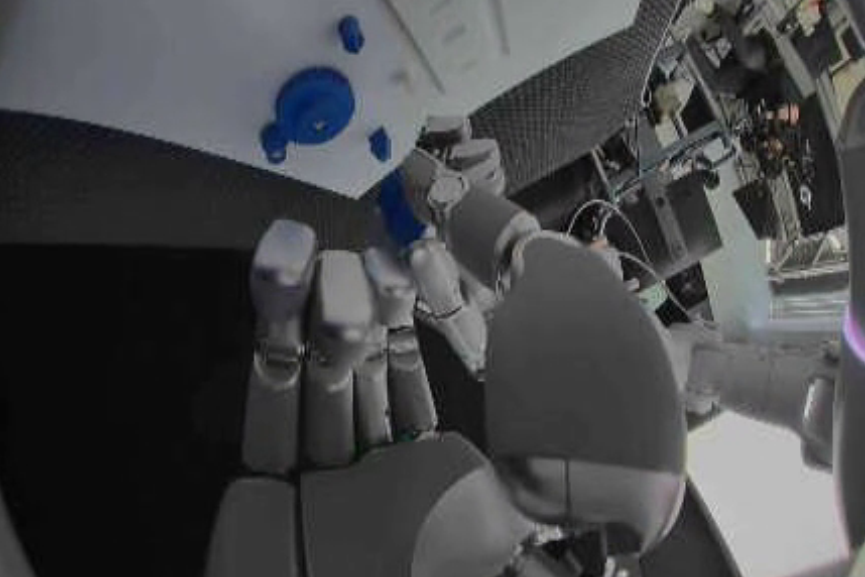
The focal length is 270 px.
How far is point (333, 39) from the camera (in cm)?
14.2
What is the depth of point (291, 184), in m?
0.259
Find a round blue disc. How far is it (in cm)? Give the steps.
Pixel: (315, 107)
Edge pixels: (314, 67), (314, 144)
Apparent span = 144 − 67 = 77 px
Actual span ≈ 4.7 cm
Distance = focal length × actual span / apparent span = 270 × 4.7 / 77 = 16.5 cm
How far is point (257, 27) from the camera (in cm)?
10.8
